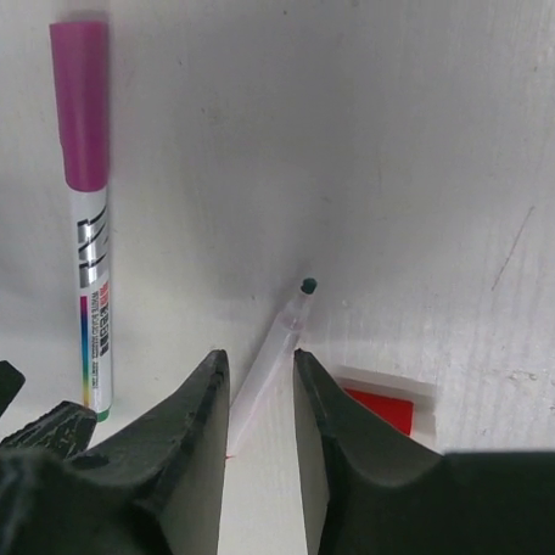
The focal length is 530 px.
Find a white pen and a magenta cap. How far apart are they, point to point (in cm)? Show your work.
White pen: pixel (290, 323), depth ≈ 15.4 cm
Magenta cap: pixel (78, 37), depth ≈ 11.4 cm
Difference in the image plane ≈ 8.0 cm
Depth difference = 15.4 − 11.4 = 4.0 cm
Total distance = √(difference in the image plane² + depth difference²) = √(8.0² + 4.0²) = 8.9 cm
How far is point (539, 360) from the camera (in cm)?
13.9
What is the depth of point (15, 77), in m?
0.13
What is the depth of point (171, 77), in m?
0.12
